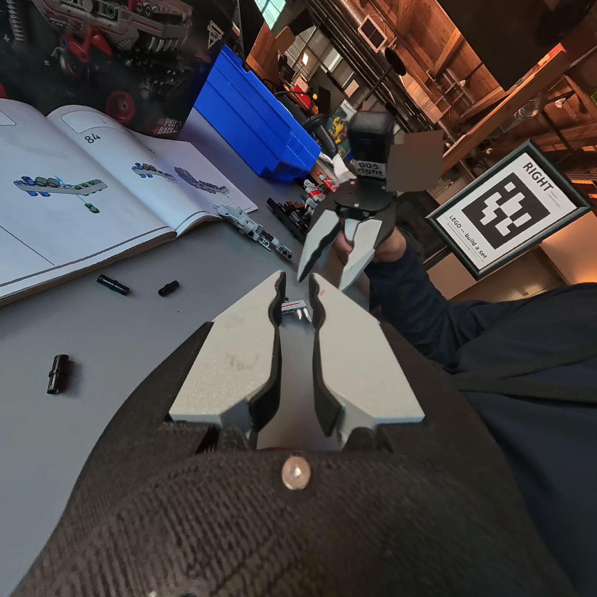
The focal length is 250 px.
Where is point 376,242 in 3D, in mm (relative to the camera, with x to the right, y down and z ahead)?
(86, -62, 276)

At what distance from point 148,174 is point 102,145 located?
3.7 cm

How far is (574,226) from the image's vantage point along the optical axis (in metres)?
4.268

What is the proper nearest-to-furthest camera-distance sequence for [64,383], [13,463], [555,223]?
[13,463] < [64,383] < [555,223]

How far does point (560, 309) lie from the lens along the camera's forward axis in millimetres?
326

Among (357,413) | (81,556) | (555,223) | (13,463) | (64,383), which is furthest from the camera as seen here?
(555,223)

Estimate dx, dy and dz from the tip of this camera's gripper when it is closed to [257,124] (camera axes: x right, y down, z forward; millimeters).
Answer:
(-71, -288, 283)

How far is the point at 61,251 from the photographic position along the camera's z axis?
13.5 cm

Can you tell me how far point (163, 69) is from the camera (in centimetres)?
23.5

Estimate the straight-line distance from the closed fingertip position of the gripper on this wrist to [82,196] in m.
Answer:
0.148

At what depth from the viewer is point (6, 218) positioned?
0.418 ft

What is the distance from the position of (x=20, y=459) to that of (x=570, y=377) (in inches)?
15.99

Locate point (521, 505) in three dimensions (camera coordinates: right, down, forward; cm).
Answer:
(4.4, 4.1, 4.9)

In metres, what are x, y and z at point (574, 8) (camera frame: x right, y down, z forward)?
(2.552, -2.679, 2.314)

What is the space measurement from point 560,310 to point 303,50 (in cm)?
681.9

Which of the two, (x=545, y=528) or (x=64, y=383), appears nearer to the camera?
(x=64, y=383)

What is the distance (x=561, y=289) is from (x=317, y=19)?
7.039 meters

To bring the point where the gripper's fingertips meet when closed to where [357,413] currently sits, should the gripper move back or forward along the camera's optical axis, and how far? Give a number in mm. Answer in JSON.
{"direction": "back", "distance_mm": 87}

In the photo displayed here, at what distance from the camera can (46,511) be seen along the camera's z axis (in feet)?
0.282

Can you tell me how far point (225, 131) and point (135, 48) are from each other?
0.282 metres

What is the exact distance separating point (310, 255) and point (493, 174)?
736 millimetres

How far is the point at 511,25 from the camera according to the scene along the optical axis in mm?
2648

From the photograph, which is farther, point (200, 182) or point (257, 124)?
point (257, 124)

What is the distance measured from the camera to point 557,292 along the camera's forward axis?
0.360m

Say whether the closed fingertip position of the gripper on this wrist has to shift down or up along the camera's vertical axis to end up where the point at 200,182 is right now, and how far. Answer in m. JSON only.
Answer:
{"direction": "up", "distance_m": 0.126}

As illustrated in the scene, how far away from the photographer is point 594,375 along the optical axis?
9.50 inches

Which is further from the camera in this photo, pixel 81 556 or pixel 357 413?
pixel 357 413
